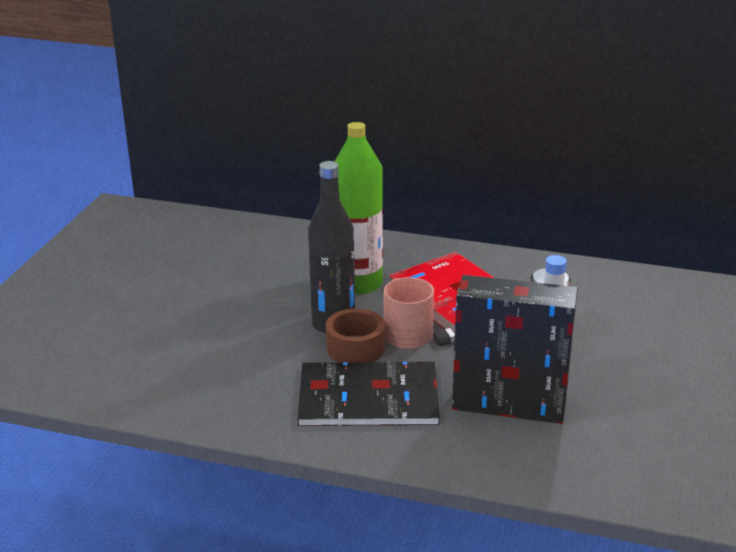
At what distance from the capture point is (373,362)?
5.948 ft

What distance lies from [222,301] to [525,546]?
976 mm

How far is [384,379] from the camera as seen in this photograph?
1.77 m

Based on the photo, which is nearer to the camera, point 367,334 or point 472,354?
point 472,354

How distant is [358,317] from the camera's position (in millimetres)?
1887

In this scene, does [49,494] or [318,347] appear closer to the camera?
[318,347]

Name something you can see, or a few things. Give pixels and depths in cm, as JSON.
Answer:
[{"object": "mug", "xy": [408, 317], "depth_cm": 184.1}, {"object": "book", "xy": [368, 394], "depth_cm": 174.1}]

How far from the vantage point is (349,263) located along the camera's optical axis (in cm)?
185.6

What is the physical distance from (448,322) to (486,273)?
171 millimetres

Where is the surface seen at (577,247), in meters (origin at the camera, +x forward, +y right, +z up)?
(2.303, 0.433, 0.058)

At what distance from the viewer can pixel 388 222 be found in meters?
2.40

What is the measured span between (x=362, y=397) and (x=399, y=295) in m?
0.24

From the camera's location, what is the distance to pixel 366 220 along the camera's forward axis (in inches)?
76.69

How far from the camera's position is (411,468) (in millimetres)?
1610

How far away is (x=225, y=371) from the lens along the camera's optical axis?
5.974ft

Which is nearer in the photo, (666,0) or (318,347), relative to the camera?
(318,347)

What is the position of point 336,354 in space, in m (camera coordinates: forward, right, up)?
(1.835, -0.052, -0.130)

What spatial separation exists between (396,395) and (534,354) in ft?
0.77
